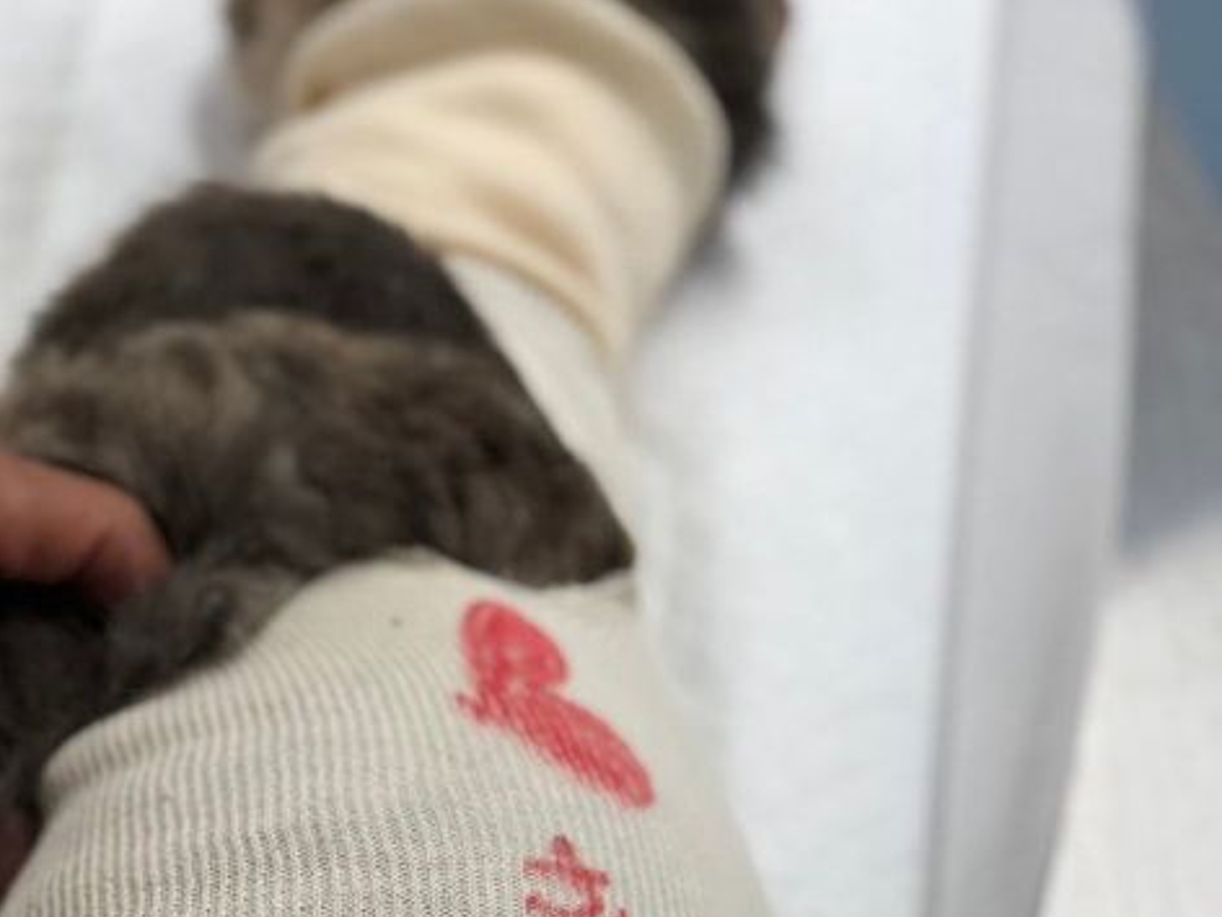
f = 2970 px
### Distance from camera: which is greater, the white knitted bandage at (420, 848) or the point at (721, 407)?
The point at (721, 407)

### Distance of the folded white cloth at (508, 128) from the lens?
23.4 inches

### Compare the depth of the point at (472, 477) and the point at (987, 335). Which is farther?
The point at (987, 335)

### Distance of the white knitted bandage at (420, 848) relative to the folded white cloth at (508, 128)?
8.1 inches

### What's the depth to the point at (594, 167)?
23.5 inches

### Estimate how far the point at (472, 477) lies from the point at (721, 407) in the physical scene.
5.5 inches

